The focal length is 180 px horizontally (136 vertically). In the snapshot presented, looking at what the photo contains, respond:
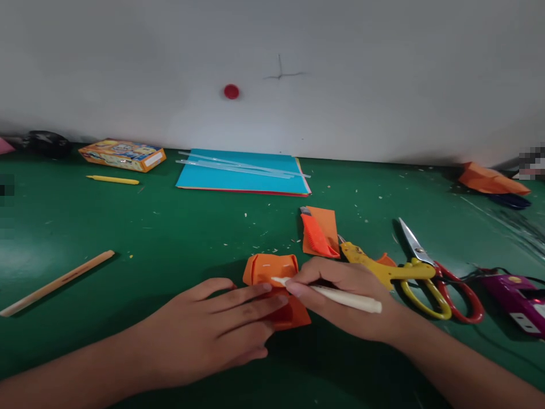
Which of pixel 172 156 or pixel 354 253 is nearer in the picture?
pixel 354 253

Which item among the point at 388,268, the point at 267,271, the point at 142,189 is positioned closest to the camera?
the point at 267,271

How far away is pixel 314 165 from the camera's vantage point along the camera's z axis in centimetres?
57.4

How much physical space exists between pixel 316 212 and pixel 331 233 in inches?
2.55

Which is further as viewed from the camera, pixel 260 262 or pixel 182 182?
pixel 182 182

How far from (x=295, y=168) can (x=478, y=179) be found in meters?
0.53

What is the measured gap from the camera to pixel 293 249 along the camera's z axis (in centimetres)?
32.3

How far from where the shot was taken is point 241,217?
0.36m

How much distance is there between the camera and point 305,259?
31.6 centimetres

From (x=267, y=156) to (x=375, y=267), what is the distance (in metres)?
0.44

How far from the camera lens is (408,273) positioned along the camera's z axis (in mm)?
299

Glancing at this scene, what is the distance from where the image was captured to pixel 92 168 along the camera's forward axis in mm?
393

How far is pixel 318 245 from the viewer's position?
323 mm

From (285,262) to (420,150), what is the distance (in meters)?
0.68

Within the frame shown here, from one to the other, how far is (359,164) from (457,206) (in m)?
0.28

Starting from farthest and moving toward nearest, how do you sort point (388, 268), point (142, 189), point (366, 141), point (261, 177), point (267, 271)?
point (366, 141)
point (261, 177)
point (142, 189)
point (388, 268)
point (267, 271)

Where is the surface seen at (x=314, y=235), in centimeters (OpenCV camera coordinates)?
(7.5, 7.4, 33.7)

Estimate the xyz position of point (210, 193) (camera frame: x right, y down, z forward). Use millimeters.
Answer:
(-138, -31, 392)

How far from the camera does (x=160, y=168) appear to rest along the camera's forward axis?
432 millimetres

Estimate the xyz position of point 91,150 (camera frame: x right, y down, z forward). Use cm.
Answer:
(-40.1, -15.9, 37.2)

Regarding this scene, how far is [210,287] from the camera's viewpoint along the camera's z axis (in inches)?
7.15

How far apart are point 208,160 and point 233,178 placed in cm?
11.2
